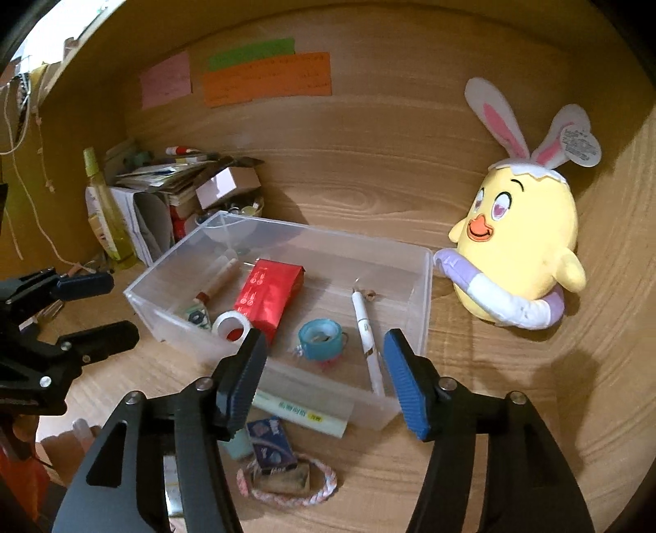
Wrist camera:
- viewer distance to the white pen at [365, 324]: 24.0 centimeters.
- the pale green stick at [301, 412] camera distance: 17.3 centimeters.
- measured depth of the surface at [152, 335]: 24.2 centimeters.
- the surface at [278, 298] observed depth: 25.6 centimeters.
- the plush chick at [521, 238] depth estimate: 16.9 centimeters.
